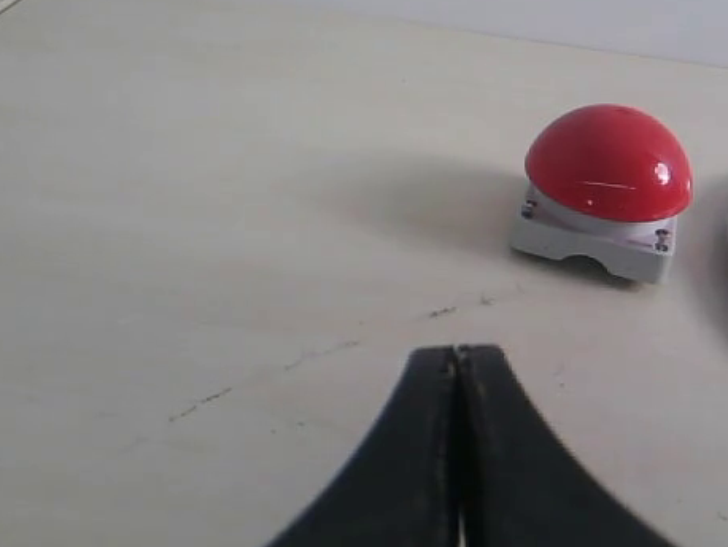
If the red button at (606, 161) switched sides relative to the gripper, would it end up on the camera's left?
A) yes
B) no
Answer: A
If the red button at (606, 161) were pushed directly away from the centre of the photo, which way would it move in the image, left or right?
A) right
B) left
Answer: A
